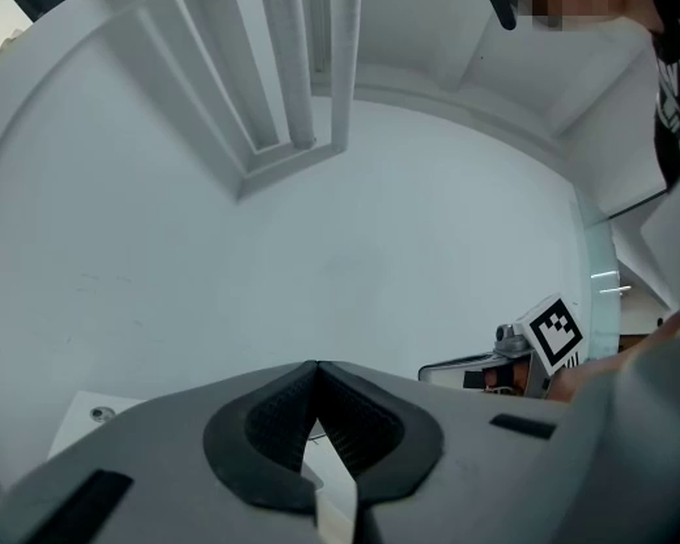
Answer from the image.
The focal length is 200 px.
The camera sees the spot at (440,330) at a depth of 85.0 centimeters.
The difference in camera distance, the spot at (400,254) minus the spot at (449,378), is 69.7 centimeters.
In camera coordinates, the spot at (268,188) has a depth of 94.7 centimeters.
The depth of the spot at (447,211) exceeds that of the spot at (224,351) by 16.5 centimeters.
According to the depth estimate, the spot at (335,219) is 92.5 centimeters from the camera.
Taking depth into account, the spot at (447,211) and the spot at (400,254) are 37.2 centimeters apart.
